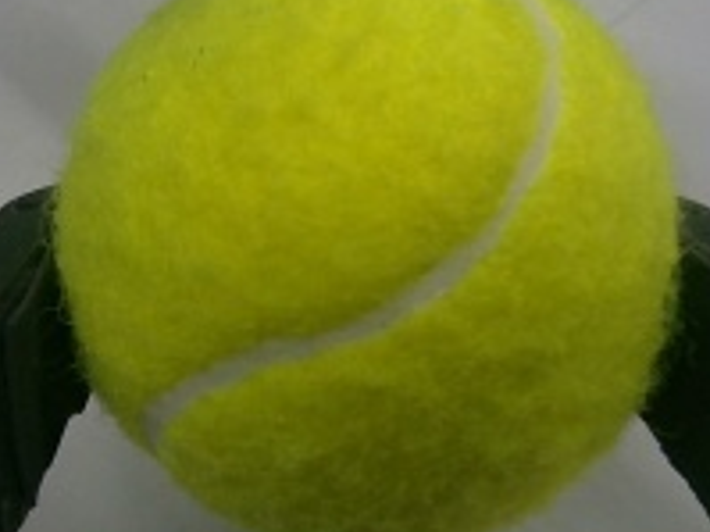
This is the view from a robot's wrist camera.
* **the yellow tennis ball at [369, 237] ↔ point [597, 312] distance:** 1.8 cm
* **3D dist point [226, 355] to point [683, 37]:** 21.8 cm
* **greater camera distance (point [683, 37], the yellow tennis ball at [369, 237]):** point [683, 37]
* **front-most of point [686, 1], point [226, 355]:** point [226, 355]
